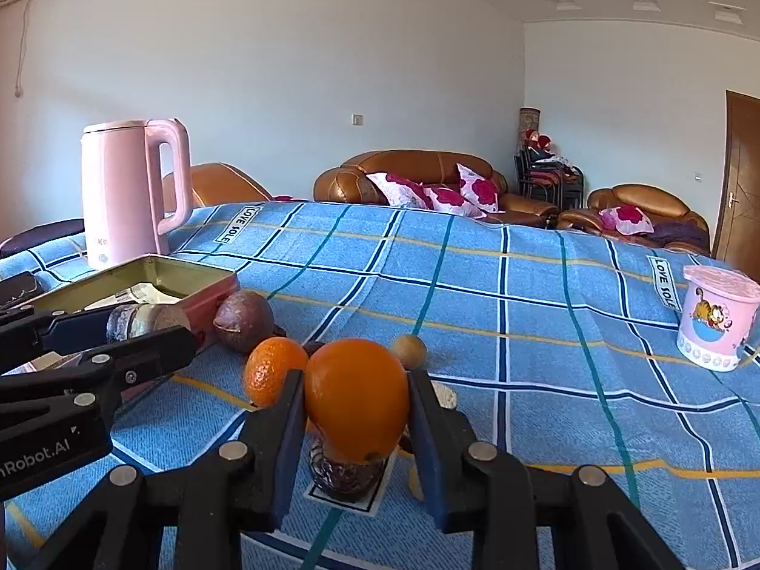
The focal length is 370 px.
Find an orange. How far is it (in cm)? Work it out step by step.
Pixel: (357, 392)
Endpoints: (305, 402), (408, 398)
Apparent size = sqrt((408 - 305)^2 + (402 - 398)^2) = 103 px
True size ≈ 3.0 cm
Distance from the camera = focal length * true size / apparent size = 370 * 3.0 / 103 = 10.8 cm
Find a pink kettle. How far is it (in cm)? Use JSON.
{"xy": [125, 220], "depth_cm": 45.1}
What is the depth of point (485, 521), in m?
0.055
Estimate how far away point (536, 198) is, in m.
3.565
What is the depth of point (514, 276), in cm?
40.8
